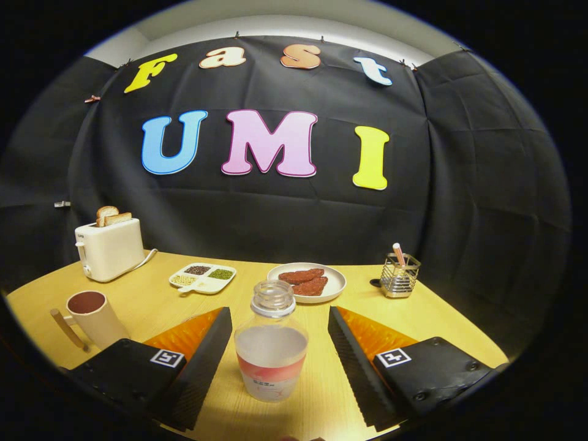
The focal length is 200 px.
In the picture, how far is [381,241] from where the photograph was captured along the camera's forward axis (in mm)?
788

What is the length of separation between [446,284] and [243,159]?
1.02 m

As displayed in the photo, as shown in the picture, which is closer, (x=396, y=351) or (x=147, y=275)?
(x=396, y=351)

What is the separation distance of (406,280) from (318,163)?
1.774 ft

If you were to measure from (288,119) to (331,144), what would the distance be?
196 millimetres

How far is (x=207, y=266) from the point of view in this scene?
53.0 cm

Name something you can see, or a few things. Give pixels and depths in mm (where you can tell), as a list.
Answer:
- table (438, 318): 294 mm
- uncapped bottle (271, 346): 119 mm
- cup (92, 317)
- toaster (109, 247)

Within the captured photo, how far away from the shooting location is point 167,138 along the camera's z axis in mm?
631

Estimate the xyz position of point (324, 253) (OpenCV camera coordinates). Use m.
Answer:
(0.120, 0.144, 0.760)

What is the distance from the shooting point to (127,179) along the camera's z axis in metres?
0.62

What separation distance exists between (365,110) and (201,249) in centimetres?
96.1

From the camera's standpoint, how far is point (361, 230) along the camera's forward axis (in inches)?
30.29

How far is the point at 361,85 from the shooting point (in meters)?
0.70

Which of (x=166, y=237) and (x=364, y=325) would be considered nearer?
(x=364, y=325)

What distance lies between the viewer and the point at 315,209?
73.6 cm

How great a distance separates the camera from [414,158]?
2.516 ft

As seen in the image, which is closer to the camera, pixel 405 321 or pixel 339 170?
pixel 405 321

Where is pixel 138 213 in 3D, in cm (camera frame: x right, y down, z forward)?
(-63.9, -4.2, 65.0)
